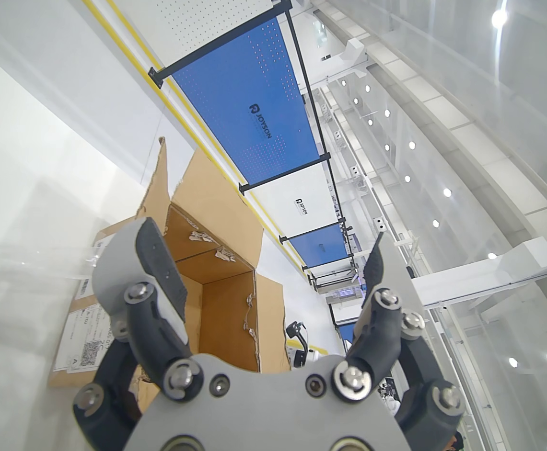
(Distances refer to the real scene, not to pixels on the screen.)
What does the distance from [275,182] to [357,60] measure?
506.3 centimetres

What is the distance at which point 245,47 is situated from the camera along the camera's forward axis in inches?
69.69

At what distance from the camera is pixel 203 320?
556 millimetres

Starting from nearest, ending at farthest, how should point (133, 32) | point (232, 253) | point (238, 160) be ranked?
point (232, 253), point (133, 32), point (238, 160)

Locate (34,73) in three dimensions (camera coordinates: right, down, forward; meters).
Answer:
(-1.072, -0.685, 0.909)

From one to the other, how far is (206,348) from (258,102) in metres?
2.159

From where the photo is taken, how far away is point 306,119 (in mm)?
2286

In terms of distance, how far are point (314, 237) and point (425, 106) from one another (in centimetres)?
392.6

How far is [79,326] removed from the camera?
27.9 centimetres

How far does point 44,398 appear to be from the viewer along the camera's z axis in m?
0.247

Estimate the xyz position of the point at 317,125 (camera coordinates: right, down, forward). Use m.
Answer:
(0.458, -1.055, 2.391)

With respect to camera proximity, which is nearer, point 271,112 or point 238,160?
point 271,112

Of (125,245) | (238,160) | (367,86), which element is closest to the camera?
(125,245)

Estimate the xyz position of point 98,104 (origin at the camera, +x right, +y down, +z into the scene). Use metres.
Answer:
(-0.991, -0.686, 1.218)

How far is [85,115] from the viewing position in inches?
44.19

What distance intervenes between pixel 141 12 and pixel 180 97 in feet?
2.132

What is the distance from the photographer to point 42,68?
94.8 centimetres

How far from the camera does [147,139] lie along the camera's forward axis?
1.550 meters

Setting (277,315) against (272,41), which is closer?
(277,315)

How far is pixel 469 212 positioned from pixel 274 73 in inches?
211.21

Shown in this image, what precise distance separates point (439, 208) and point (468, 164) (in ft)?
3.932

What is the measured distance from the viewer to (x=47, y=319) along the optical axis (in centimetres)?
27.9

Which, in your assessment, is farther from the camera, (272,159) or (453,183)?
(453,183)
